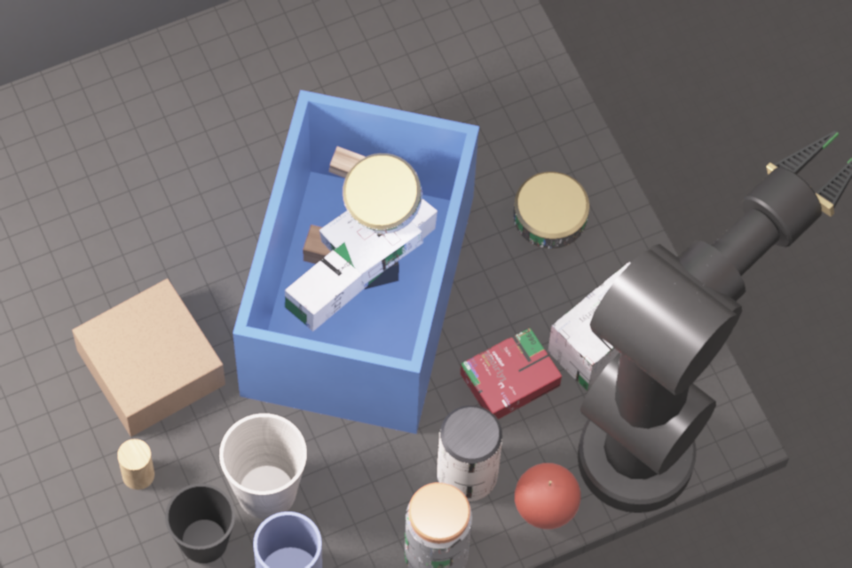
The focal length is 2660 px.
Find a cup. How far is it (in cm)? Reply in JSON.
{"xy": [264, 463], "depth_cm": 290.0}
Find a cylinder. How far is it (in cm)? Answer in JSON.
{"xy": [136, 464], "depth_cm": 284.2}
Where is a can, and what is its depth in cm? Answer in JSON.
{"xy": [469, 451], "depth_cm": 279.0}
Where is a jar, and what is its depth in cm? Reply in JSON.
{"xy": [437, 528], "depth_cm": 273.7}
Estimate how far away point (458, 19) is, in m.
3.16
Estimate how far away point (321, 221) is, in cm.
303.5
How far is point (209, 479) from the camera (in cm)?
290.1
